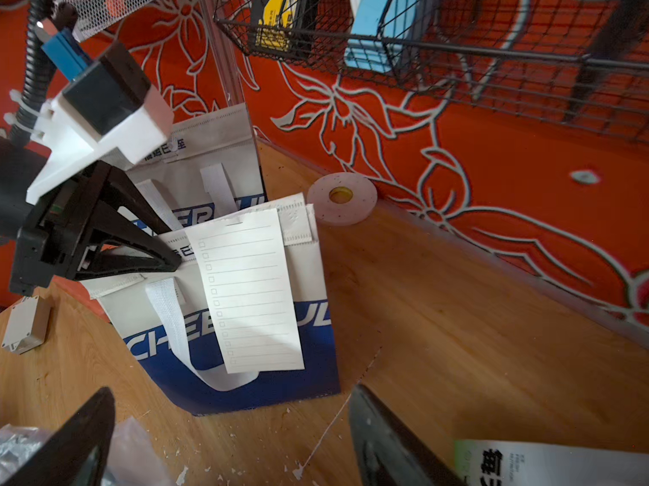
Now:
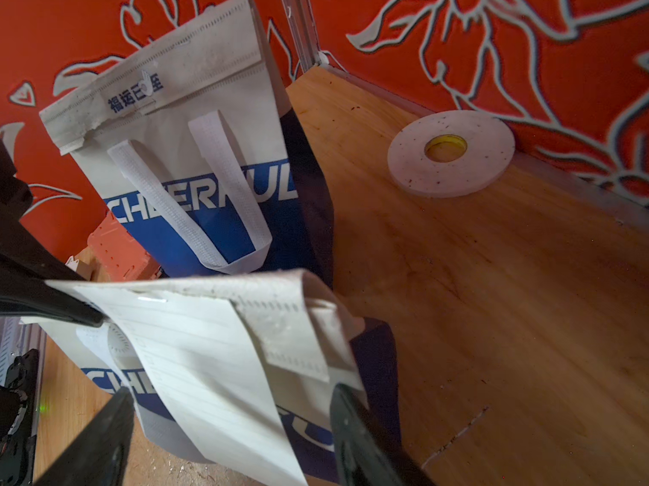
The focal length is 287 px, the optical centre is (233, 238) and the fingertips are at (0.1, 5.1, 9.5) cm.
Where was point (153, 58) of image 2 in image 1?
[182, 130]
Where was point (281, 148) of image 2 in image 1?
[259, 187]
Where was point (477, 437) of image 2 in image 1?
[378, 364]
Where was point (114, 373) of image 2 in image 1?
[161, 328]
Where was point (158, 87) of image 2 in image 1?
[182, 147]
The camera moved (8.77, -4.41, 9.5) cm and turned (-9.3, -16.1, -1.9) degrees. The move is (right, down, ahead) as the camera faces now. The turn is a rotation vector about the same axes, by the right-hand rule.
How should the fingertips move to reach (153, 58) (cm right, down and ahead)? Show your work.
In image 1: (182, 130)
Lens distortion: small
Without the rotation = (182, 130) rotated by (9.3, 16.1, 1.9) degrees = (267, 73)
Disparity in x = 267 − 153 = 114 px
Pixels from centre = 267 − 233 = 34 px
Depth = (focal length × move right − pixels from centre × move ahead) / disparity = (287 × 8.77 − 34 × 9.5) / 114 = (2516.99 − 323) / 114 = 2193.99 / 114 = 19.2 cm
Right of the camera ≈ -5.3 cm
Down from the camera ≈ -11.2 cm
Offset = (right, down, depth) − fingertips = (-5.3, -11.2, 19.2) − (0.1, 5.1, 9.5) = (-5.4, -16.3, 9.7) cm
Between the fingers? no
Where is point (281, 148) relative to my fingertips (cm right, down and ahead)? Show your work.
In image 1: (259, 187)
Lens distortion: small
Without the rotation = (259, 187) rotated by (9.3, 16.1, 1.9) degrees = (351, 134)
Disparity in x = 351 − 281 = 70 px
Pixels from centre = 351 − 233 = 118 px
Depth = (focal length × move right − pixels from centre × move ahead) / disparity = (287 × 8.77 − 118 × 9.5) / 70 = (2516.99 − 1121) / 70 = 1395.99 / 70 = 19.9 cm
Right of the camera ≈ 3.4 cm
Down from the camera ≈ -5.8 cm
Offset = (right, down, depth) − fingertips = (3.4, -5.8, 19.9) − (0.1, 5.1, 9.5) = (3.3, -10.9, 10.4) cm
Between the fingers? no
